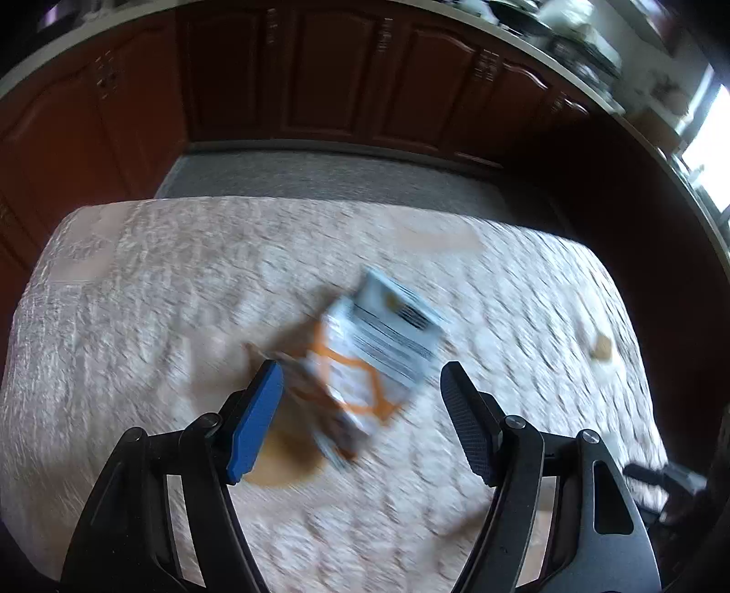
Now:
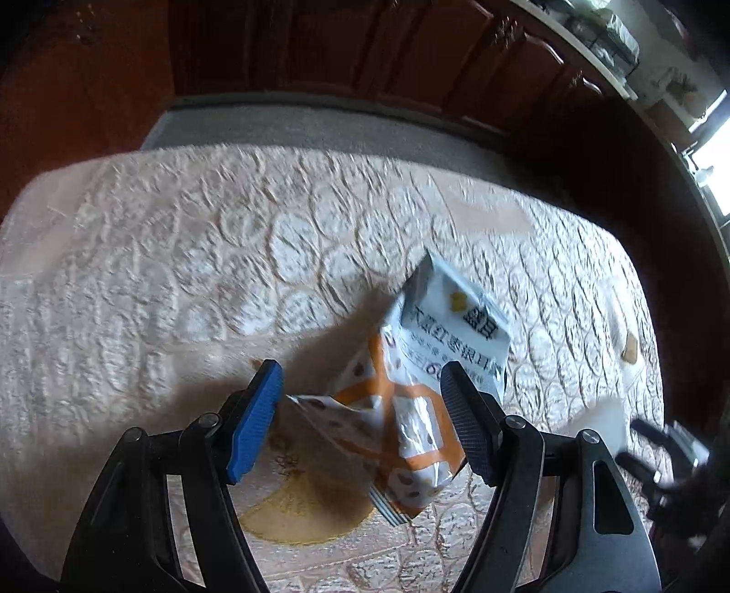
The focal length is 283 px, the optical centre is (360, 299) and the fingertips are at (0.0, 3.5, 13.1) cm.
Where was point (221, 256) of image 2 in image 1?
[228, 274]
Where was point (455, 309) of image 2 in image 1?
[391, 308]
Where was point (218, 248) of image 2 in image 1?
[225, 268]
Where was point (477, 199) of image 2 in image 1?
[428, 226]
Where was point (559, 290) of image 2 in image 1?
[508, 297]
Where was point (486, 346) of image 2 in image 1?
[420, 337]
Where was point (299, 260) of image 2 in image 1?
[280, 277]
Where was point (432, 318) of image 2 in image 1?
[371, 313]
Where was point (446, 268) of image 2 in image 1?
[384, 278]
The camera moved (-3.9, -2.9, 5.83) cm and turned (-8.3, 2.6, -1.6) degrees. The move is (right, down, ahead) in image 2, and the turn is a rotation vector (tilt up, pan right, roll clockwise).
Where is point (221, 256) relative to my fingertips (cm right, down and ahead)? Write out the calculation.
Match in image 1: (228, 274)
Lens distortion: small
Without the rotation = (228, 274) rotated by (8.3, -2.6, 1.6) degrees = (210, 227)
Disparity in y = 227 − 256 = -29 px
Pixels from centre = 227 − 299 = -72 px
Depth = (focal length × move down − pixels from centre × move ahead) ÷ disparity = (283 × (-2.9) − (-72) × 5.83) ÷ (-29) = (-820.7 − (-419.76)) ÷ (-29) = -400.94 ÷ (-29) = 13.8 cm
Right of the camera ≈ -7.5 cm
Down from the camera ≈ -2.3 cm
From the fingertips = (right, down, depth) − fingertips = (-7.5, -2.3, 13.8) − (0.0, 3.5, 13.1) = (-7.5, -5.8, 0.7) cm
Between the fingers? no
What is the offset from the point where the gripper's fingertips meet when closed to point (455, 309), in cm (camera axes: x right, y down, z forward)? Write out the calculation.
Match in image 1: (391, 308)
Lens distortion: small
Without the rotation = (391, 308) rotated by (8.3, -2.6, 1.6) degrees = (378, 268)
Disparity in x = 378 − 455 = -77 px
Pixels from centre = 378 − 360 = 18 px
Depth = (focal length × move right − pixels from centre × move ahead) ÷ disparity = (283 × (-3.9) − 18 × 5.83) ÷ (-77) = (-1103.7 − 104.94) ÷ (-77) = -1208.64 ÷ (-77) = 15.7 cm
Right of the camera ≈ 5.5 cm
Down from the camera ≈ 0.6 cm
From the fingertips = (right, down, depth) − fingertips = (5.5, 0.6, 15.7) − (0.0, 3.5, 13.1) = (5.5, -2.9, 2.6) cm
Between the fingers? no
